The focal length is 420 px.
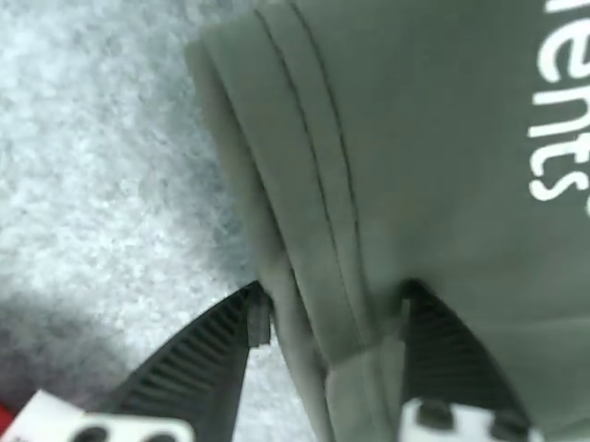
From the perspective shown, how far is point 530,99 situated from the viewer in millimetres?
93

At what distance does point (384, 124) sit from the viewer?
88mm

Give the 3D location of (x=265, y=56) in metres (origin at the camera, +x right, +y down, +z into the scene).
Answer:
(-0.005, -0.031, 0.079)

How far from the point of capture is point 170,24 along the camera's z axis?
0.291 ft

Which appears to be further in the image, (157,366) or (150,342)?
(150,342)

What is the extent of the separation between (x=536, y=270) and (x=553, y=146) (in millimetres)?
33

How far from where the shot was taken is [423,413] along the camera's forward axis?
7.7cm

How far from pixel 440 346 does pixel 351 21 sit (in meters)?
0.071

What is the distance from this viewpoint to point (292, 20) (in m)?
0.079

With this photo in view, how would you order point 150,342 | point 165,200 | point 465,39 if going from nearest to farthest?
point 465,39
point 165,200
point 150,342

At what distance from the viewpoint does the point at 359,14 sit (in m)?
0.081

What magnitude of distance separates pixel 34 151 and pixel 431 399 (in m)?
0.104

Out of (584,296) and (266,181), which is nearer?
(266,181)

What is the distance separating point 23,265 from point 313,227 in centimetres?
8.1

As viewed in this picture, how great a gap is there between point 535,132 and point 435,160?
2.6cm

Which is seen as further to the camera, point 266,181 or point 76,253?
point 76,253

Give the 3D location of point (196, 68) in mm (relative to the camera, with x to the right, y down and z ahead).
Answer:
(-18, -29, 79)

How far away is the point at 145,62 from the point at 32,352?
96mm

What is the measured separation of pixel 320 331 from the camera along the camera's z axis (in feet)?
0.368

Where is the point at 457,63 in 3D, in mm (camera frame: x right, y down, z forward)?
(35, -33, 88)

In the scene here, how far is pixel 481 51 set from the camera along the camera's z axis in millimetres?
87

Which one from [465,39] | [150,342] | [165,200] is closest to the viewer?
[465,39]

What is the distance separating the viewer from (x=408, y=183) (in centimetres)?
9.5
